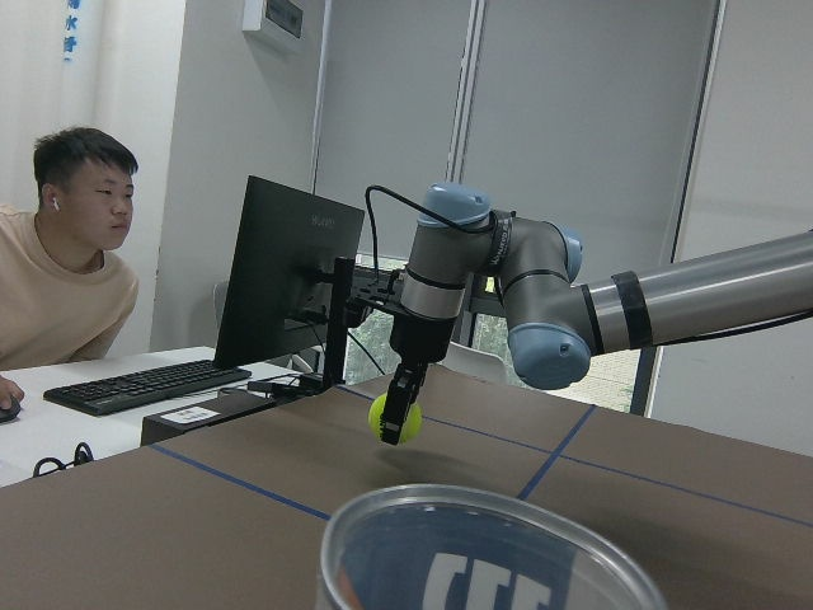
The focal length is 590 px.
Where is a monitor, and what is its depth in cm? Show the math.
Position in the image: (295, 231)
Edge pixels: (275, 357), (307, 191)
Size in pixels = sqrt((307 - 275)^2 + (357 - 191)^2) = 169 px
Real size: about 31.7 cm
Distance from the camera = focal length * real size / size in pixels = 590 * 31.7 / 169 = 110.7 cm
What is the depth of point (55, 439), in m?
0.906
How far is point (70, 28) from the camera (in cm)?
211.5
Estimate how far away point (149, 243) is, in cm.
216.6
